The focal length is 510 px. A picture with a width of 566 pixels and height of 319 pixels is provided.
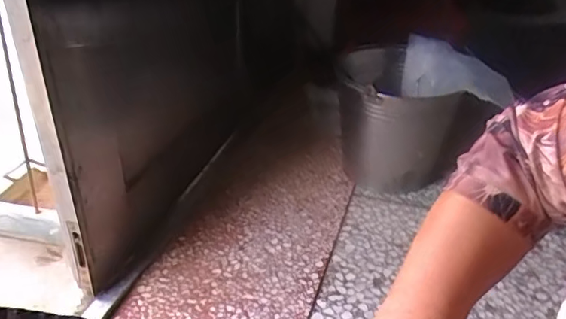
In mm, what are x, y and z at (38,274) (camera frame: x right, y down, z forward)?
(-494, 233, 1033)

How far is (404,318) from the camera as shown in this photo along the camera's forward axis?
1.099 feet

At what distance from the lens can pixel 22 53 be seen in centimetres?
71.5

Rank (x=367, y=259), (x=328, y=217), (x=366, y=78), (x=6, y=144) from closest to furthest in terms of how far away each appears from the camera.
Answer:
(x=367, y=259)
(x=328, y=217)
(x=366, y=78)
(x=6, y=144)

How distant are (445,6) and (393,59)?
47.2 cm

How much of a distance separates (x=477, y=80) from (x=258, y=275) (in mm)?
671

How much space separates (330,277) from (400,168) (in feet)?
1.12

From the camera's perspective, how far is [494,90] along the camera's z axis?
1186 mm

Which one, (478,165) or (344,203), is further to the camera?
(344,203)

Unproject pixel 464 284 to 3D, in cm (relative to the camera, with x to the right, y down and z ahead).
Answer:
(12.4, 8.5, 34.9)

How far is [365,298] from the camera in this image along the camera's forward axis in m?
0.99

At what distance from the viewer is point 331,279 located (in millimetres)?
1033

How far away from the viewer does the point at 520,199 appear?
1.211ft

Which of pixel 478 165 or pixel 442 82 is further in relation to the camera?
pixel 442 82

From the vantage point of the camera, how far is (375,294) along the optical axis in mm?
1005

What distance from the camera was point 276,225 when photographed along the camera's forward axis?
117.7 cm

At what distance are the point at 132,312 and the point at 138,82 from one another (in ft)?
2.25

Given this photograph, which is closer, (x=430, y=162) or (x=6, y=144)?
(x=430, y=162)

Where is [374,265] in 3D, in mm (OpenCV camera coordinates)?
(191, 222, 1068)

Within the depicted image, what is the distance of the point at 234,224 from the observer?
3.803 ft

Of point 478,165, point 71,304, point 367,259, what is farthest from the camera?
point 367,259

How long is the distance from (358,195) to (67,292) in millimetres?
682

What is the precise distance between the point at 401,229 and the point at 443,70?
1.313 feet
